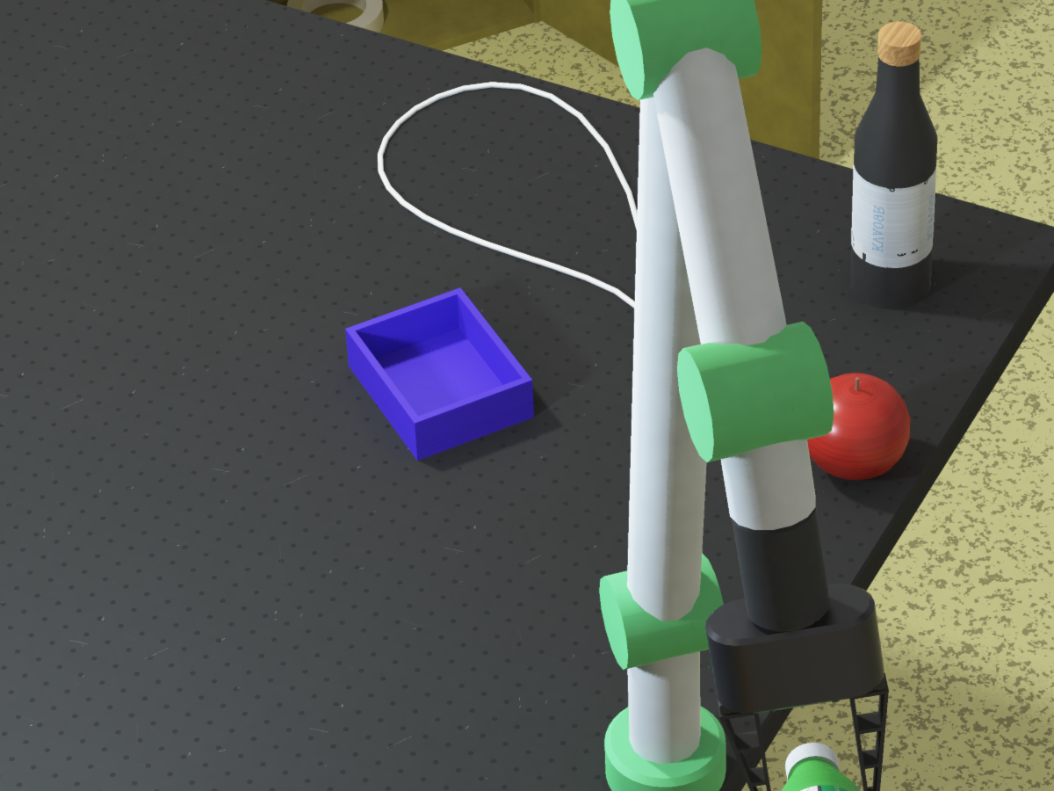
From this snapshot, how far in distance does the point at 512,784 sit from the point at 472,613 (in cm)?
16.0

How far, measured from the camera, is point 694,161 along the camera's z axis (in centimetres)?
195.6

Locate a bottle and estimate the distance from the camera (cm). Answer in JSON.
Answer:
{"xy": [894, 180], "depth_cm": 272.1}

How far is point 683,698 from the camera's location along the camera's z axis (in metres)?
2.393

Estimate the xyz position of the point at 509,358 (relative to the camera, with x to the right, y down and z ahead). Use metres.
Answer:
(-0.012, -0.027, 2.723)

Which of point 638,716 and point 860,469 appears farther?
point 860,469

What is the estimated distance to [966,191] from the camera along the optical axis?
13.924 ft

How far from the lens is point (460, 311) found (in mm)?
2784

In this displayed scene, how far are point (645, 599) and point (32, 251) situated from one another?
75.8 cm

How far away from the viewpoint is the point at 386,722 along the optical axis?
2.512 metres

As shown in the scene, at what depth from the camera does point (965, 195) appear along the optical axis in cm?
423.8

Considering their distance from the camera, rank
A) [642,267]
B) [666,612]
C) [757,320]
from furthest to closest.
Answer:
[666,612], [642,267], [757,320]

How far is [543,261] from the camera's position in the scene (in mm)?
2852

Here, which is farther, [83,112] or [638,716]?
[83,112]

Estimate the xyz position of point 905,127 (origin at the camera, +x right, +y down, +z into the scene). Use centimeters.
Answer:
(27.0, -19.1, 270.0)

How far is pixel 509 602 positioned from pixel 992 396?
1493 mm

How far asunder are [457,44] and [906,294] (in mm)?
1754

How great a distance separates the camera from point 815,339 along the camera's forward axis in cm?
192.8
